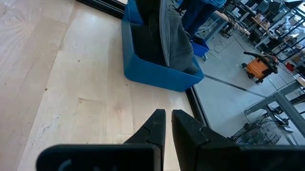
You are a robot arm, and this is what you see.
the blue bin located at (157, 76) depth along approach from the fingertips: 22.2 cm
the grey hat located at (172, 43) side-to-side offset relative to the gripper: right: 3.3 cm
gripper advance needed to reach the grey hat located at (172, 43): 26.7 cm
